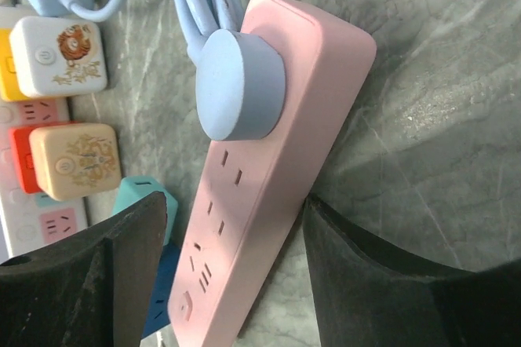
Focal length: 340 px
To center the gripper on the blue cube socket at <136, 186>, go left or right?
Going by the photo, left.
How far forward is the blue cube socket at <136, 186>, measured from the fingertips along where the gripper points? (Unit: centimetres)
The blue cube socket at <136, 186>: 5 cm.
